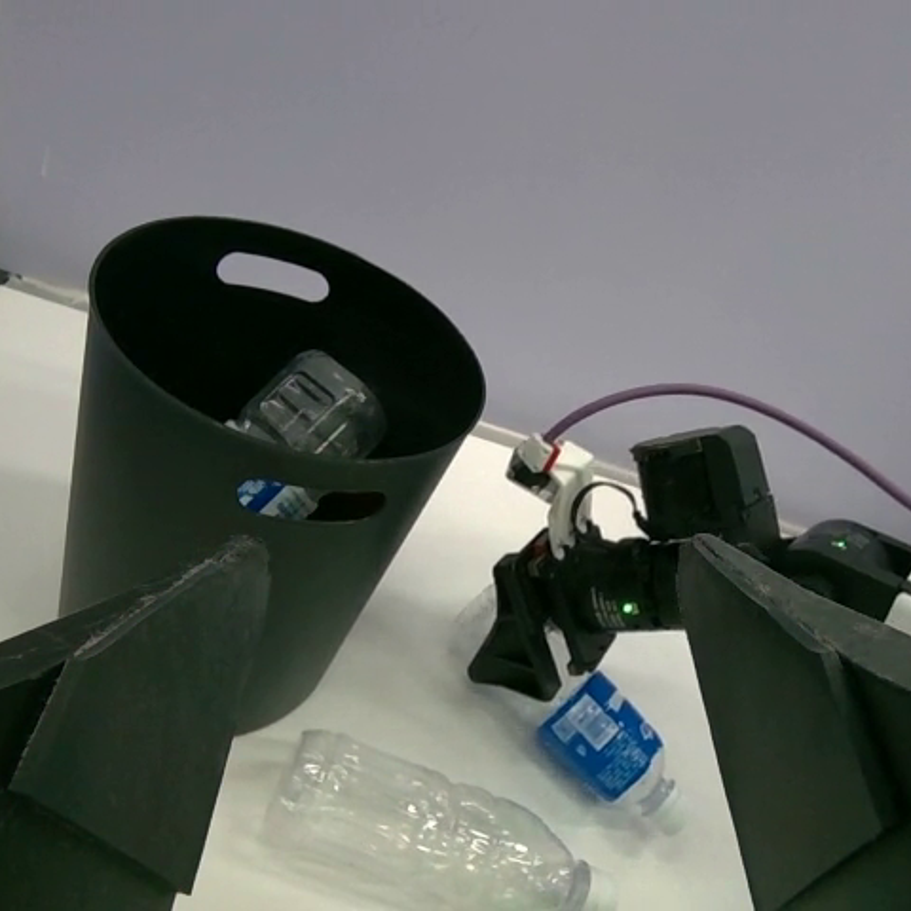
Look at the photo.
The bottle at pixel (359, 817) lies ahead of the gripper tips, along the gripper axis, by 3.2 centimetres.
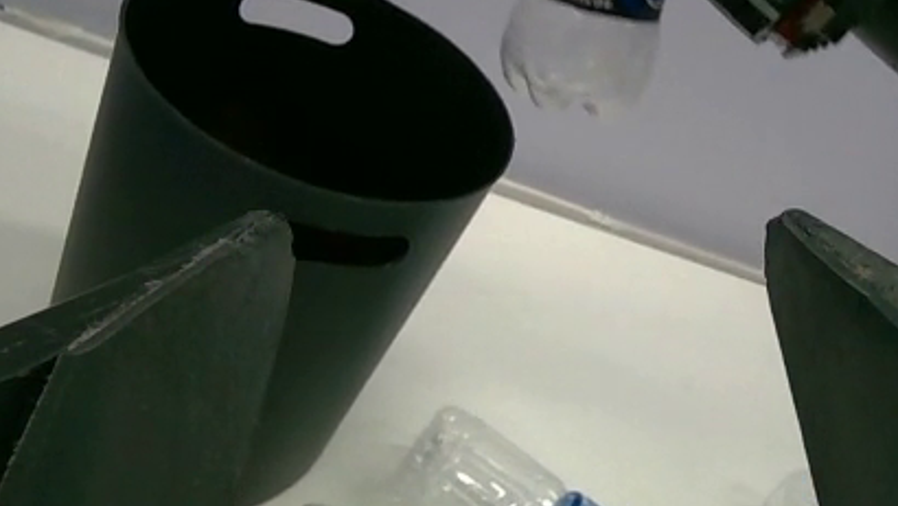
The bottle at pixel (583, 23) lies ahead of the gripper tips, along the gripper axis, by 15.7 centimetres.
